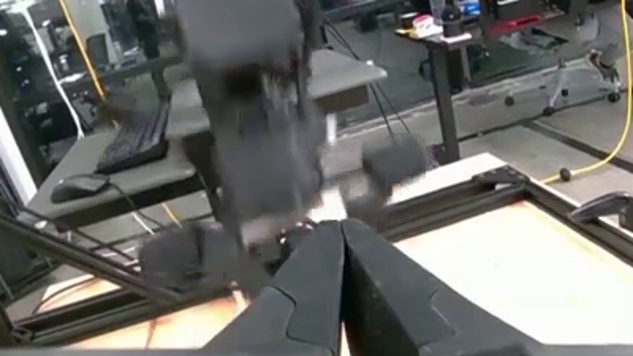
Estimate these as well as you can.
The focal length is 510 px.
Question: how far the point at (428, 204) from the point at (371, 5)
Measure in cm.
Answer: 291.9 cm

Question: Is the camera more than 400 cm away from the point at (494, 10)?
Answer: no

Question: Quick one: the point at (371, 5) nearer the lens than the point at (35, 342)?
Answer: no

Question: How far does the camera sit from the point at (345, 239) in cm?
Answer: 9.3 cm

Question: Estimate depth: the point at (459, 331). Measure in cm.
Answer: 6.2 cm

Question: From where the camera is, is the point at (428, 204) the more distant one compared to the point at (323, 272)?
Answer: yes

